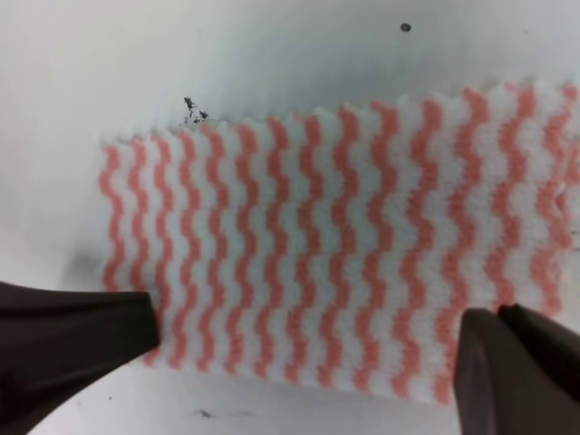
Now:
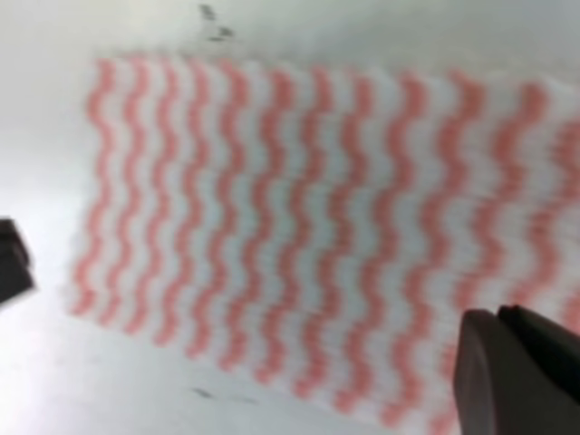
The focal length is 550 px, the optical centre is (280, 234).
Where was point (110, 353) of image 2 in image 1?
[133, 388]
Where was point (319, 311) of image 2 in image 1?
[303, 304]
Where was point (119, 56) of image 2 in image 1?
[122, 141]
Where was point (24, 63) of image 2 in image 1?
[44, 162]
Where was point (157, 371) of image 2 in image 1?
[175, 393]
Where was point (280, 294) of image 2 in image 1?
[270, 297]
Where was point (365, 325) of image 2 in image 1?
[341, 307]
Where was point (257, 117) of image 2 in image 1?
[234, 163]
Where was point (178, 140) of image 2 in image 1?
[174, 194]
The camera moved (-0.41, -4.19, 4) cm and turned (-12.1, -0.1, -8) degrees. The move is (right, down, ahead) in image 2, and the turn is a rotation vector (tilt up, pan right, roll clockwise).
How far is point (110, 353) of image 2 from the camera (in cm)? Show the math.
Same point in image 1: (133, 388)
Lens distortion: small
Corrected for the turn = (133, 388) rotated by (12.1, 0.1, 8) degrees = (127, 247)
Disparity in y = 247 - 353 = -106 px
Pixels from centre = 247 - 234 = 13 px
Depth = (focal length * move down - pixels from centre * move ahead) / disparity = (550 * (-4.19) - 13 * 4) / (-106) = (-2304.5 - 52) / (-106) = -2356.5 / (-106) = 22.2 cm
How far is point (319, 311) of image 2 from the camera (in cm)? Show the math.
Same point in image 1: (303, 304)
Lens distortion: small
Corrected for the turn = (303, 304) rotated by (12.1, 0.1, 8) degrees = (302, 190)
Disparity in y = 190 - 311 = -121 px
Pixels from centre = 190 - 234 = -44 px
Depth = (focal length * move down - pixels from centre * move ahead) / disparity = (550 * (-4.19) - (-44) * 4) / (-121) = (-2304.5 - (-176)) / (-121) = -2128.5 / (-121) = 17.6 cm
